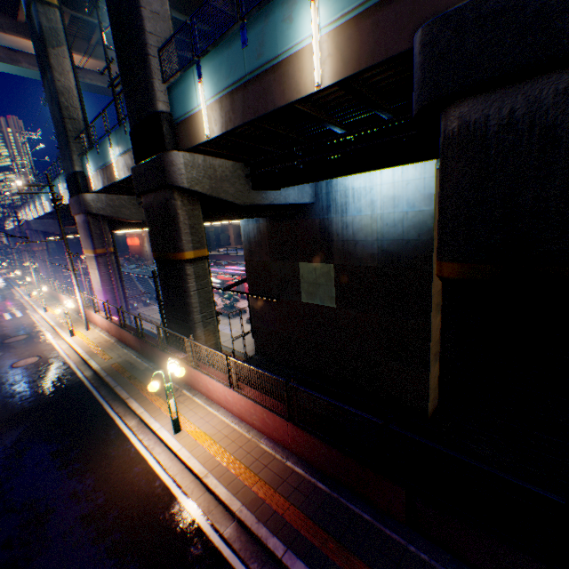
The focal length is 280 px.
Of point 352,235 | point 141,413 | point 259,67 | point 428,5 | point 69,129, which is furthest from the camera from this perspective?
point 69,129

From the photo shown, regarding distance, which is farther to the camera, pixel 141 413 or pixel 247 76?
pixel 141 413

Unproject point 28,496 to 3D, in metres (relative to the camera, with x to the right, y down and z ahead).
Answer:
(-6.63, 5.50, 7.38)

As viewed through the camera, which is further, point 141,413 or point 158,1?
point 158,1

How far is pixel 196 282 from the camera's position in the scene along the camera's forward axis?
1359 cm

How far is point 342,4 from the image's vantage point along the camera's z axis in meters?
6.43

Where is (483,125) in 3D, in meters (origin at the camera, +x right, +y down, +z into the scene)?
(3.28, -2.62, 4.70)

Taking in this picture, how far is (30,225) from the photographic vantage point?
140ft

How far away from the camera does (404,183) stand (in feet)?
48.2

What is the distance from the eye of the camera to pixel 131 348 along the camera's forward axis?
15.5 meters

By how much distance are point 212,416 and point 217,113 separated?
10.5 meters

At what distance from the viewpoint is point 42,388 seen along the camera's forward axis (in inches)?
501

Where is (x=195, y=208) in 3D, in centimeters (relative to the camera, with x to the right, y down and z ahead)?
(-410, -349, 1305)

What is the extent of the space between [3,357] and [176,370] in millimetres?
15433

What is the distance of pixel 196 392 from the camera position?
35.7 ft

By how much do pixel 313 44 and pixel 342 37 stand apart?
2.48ft

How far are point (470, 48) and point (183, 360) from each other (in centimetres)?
1171

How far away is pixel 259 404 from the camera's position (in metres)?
8.13

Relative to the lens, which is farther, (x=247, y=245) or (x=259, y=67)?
(x=247, y=245)

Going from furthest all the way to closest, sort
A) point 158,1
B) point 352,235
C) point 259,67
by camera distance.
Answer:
point 352,235 → point 158,1 → point 259,67

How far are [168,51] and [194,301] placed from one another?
10154 mm

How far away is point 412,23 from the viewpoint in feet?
18.6

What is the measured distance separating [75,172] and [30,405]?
56.5ft
